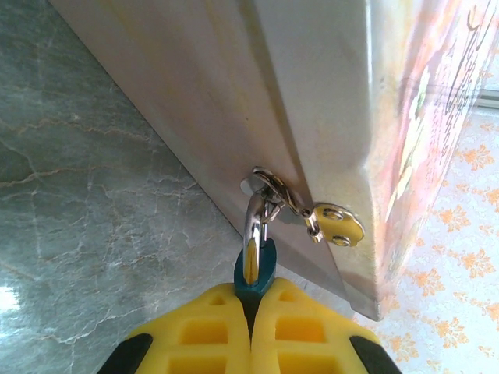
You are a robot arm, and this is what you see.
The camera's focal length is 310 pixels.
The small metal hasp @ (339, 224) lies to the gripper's right.
